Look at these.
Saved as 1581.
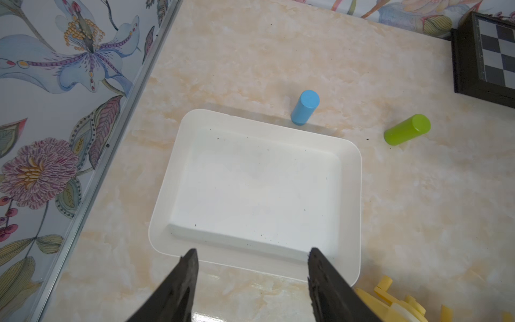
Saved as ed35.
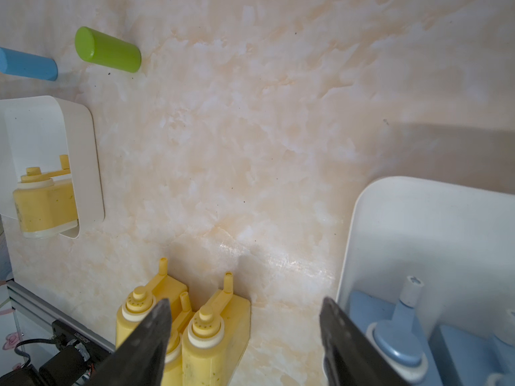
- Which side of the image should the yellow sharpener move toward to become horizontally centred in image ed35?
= right
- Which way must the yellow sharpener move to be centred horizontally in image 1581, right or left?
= left
